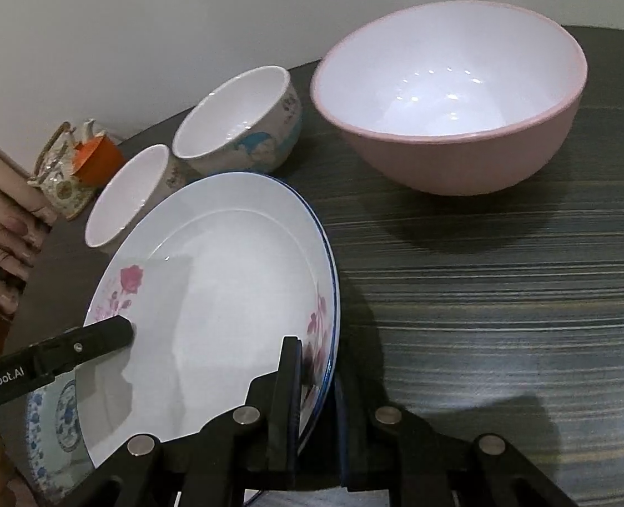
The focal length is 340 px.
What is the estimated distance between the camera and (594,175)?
15.5 centimetres

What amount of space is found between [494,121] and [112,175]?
0.499m

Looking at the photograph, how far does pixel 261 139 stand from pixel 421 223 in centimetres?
12.6

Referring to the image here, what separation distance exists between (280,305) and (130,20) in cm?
45.5

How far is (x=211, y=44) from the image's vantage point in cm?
37.0

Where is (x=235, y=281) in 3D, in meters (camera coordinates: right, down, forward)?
(-0.039, 0.014, 0.172)

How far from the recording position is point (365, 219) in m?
0.215

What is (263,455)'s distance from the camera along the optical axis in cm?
6.9

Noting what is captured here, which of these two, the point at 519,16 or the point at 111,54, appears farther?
the point at 111,54

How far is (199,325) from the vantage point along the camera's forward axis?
0.174 metres

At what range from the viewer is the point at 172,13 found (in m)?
0.332

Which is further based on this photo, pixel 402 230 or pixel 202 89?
pixel 202 89

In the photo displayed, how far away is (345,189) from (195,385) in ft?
0.519

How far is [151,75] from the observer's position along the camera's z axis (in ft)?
1.391

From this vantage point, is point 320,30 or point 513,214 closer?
point 513,214

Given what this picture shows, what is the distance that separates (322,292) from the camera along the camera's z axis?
0.415 feet

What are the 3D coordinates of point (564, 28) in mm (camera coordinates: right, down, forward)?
(265, -240, 227)
